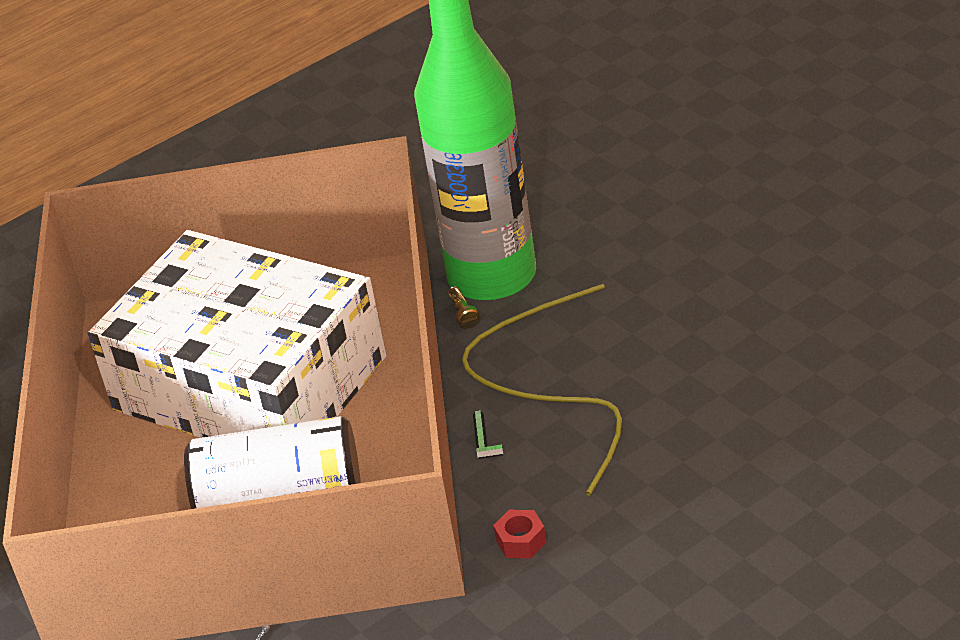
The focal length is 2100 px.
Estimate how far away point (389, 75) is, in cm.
200.4
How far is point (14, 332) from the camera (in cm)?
177.8
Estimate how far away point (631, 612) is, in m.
1.455
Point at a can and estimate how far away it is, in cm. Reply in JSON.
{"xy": [270, 462], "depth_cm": 152.4}
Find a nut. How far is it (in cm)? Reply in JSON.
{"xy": [517, 525], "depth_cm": 152.2}
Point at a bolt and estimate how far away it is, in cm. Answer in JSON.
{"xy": [464, 311], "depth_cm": 169.5}
